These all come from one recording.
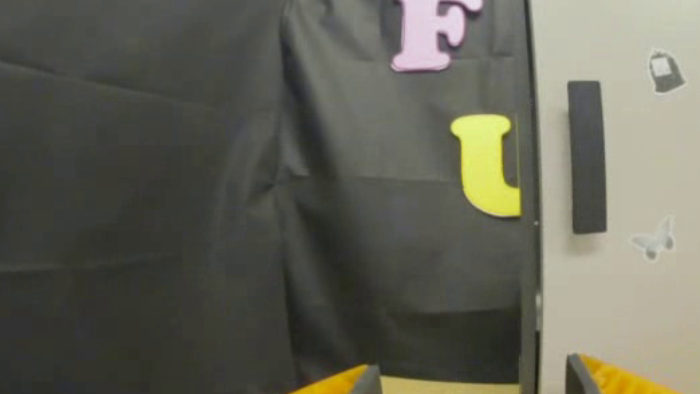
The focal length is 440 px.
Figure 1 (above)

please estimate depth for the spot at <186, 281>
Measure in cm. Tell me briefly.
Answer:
Estimated at 93.7 cm.
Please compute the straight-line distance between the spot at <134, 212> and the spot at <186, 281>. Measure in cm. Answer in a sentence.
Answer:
That's roughly 21.4 cm.
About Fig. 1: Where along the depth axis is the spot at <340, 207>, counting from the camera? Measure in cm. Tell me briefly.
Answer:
Looks like 115.7 cm.
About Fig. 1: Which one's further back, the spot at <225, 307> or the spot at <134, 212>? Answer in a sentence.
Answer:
The more distant is the spot at <225, 307>.
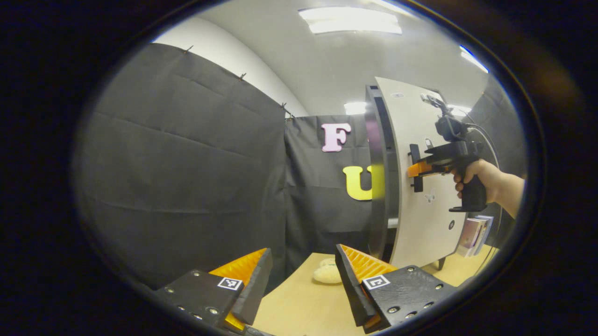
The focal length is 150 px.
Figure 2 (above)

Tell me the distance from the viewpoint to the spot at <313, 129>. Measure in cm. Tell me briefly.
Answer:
141.6 cm.
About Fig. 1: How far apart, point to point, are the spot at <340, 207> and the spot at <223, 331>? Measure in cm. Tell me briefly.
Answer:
About 48.4 cm.
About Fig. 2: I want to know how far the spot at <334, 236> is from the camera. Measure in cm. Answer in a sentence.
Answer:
I'd estimate 107.1 cm.
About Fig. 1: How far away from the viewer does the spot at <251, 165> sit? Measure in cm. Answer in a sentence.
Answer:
I'd estimate 113.1 cm.
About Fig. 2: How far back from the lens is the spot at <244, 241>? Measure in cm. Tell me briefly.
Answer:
About 80.3 cm from the camera.
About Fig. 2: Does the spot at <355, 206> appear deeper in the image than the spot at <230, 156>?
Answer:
yep
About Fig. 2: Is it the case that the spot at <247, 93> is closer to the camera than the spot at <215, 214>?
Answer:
nope
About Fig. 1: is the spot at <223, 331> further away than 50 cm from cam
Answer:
yep
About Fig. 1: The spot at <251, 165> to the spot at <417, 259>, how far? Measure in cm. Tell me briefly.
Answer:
Close to 51.9 cm.
